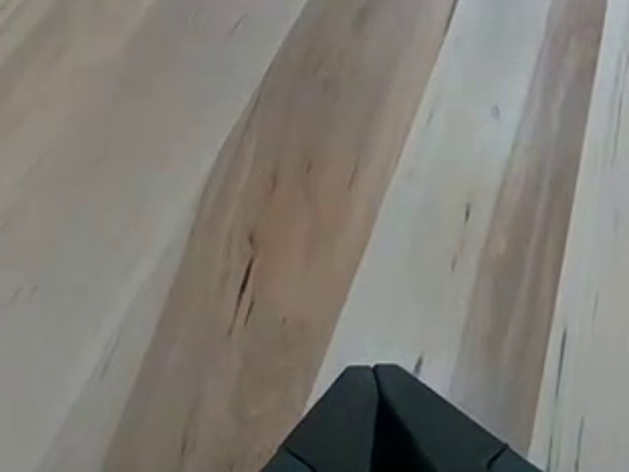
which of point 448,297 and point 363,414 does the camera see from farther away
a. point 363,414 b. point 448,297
b. point 448,297
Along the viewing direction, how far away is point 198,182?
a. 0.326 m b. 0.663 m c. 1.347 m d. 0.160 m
d. 0.160 m
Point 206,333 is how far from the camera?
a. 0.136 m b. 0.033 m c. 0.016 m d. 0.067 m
a. 0.136 m
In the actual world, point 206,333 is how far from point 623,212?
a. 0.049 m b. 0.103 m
b. 0.103 m
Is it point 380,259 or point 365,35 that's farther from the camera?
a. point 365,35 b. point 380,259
a. point 365,35
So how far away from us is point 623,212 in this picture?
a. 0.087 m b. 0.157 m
b. 0.157 m
